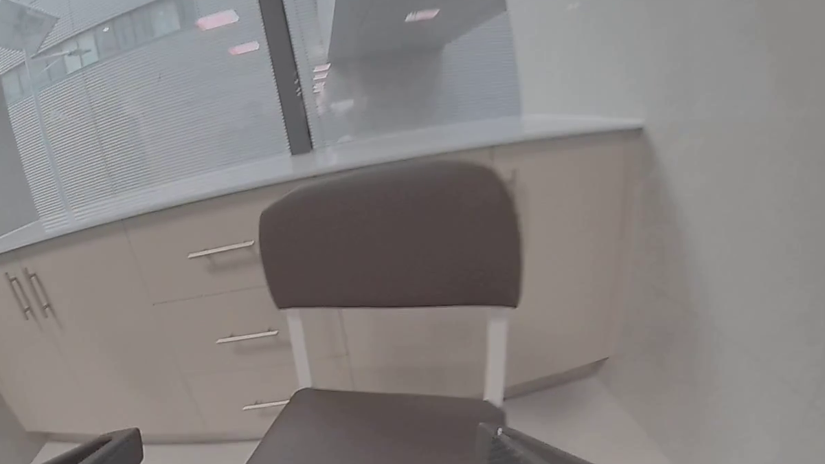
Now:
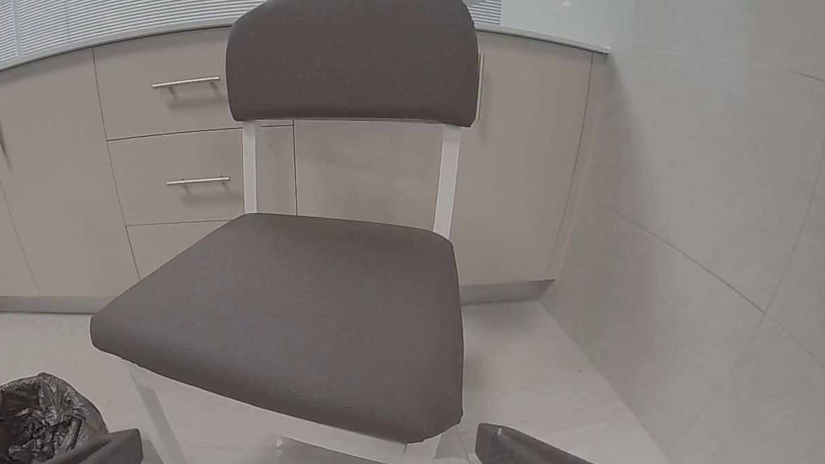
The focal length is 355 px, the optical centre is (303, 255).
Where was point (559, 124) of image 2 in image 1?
[599, 215]
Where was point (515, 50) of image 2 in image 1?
[545, 152]
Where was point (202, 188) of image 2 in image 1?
[251, 340]
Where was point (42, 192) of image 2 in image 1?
[96, 349]
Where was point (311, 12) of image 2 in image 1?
[342, 207]
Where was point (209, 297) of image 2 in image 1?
out of view
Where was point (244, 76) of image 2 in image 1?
[281, 273]
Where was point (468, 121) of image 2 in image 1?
[513, 300]
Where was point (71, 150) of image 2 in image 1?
[119, 313]
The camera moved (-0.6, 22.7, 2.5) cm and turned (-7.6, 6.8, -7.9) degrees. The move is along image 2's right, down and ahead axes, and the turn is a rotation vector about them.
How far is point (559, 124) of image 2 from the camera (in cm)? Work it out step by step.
Same point in image 1: (599, 215)
Lens distortion: too large to triangulate
Estimated depth ≈ 74.0 cm
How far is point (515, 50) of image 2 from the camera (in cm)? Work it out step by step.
Same point in image 1: (545, 152)
Lens distortion: too large to triangulate
Estimated depth ≈ 66.6 cm
